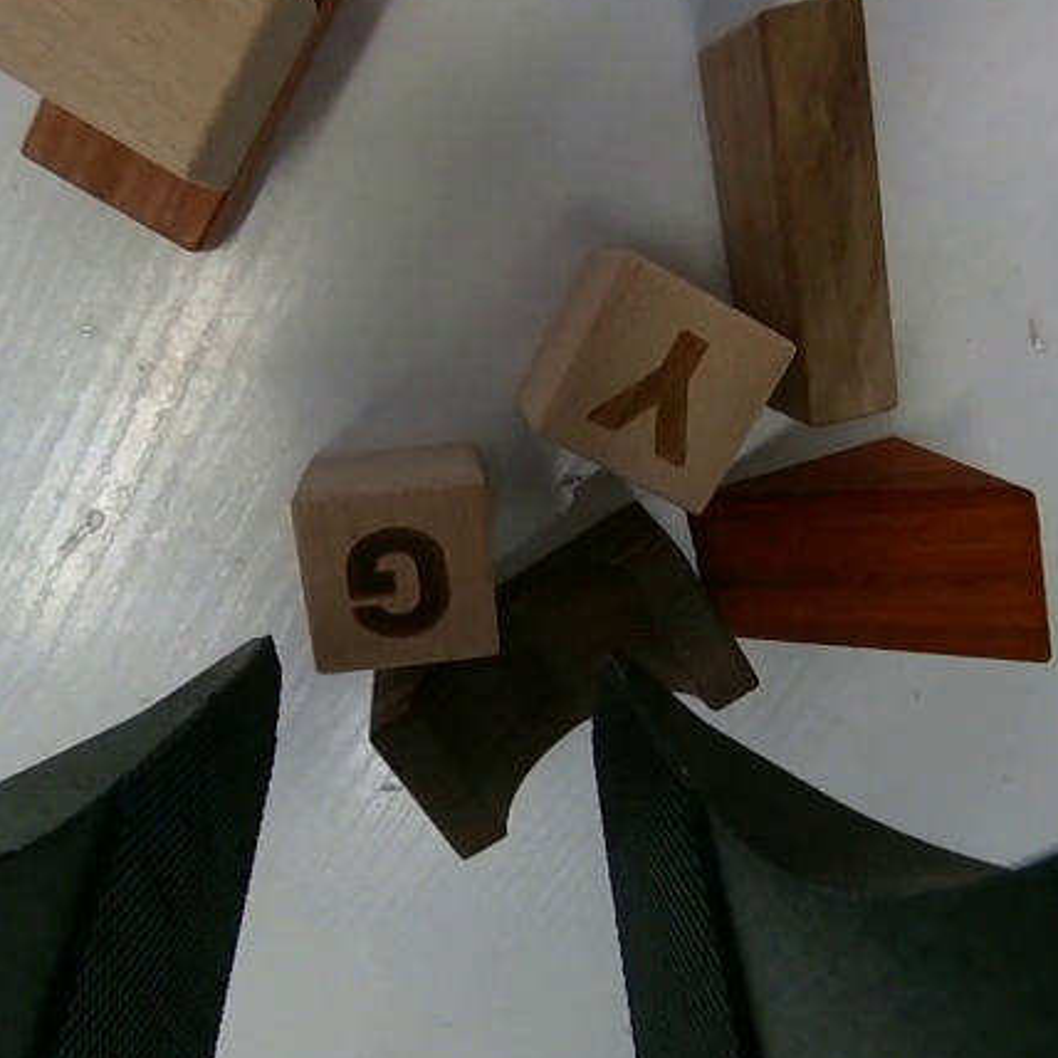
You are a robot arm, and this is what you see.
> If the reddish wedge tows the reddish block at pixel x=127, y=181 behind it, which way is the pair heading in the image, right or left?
right
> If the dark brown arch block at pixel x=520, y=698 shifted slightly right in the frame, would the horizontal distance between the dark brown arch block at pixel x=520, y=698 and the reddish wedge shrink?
yes
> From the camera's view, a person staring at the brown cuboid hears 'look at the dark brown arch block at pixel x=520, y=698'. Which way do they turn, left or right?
left
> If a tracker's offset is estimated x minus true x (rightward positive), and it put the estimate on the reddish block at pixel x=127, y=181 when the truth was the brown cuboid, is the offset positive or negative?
negative
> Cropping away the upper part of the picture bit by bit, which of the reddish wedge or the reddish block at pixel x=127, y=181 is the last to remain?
the reddish wedge
